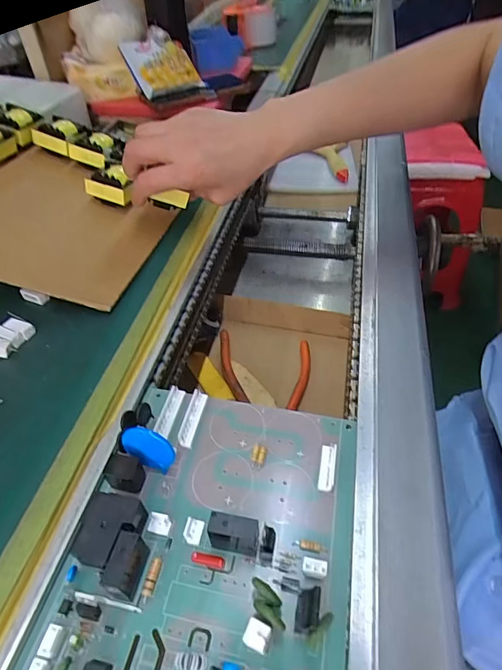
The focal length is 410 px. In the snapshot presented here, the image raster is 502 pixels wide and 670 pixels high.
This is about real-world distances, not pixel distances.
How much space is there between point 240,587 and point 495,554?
189mm

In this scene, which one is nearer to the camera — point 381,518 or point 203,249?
point 381,518

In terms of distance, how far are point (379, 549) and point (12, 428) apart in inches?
9.10

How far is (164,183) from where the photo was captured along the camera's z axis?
354 mm

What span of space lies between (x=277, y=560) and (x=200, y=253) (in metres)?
0.28

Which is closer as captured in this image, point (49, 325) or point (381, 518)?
point (381, 518)

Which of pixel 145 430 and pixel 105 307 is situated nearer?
pixel 145 430

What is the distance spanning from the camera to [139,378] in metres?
0.30

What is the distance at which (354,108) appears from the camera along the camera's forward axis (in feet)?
1.21

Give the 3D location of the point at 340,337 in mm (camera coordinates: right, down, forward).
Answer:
(98, 3, 453)

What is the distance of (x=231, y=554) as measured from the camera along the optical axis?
0.712 ft

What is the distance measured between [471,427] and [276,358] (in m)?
0.21

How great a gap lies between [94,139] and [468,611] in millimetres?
555

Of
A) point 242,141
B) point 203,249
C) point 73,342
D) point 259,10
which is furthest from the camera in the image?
point 259,10

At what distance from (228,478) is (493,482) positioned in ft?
0.68

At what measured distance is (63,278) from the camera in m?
0.37

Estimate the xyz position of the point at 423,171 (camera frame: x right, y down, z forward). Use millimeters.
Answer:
(482, -459, 1162)

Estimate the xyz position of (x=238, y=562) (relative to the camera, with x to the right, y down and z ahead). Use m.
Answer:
(-0.006, 0.117, 0.214)

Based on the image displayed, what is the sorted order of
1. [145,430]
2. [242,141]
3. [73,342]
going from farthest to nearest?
[242,141], [73,342], [145,430]

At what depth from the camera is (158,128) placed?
0.35 m

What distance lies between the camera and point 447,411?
0.42 metres

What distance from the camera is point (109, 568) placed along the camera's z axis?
191mm

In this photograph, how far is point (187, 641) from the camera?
0.19 m
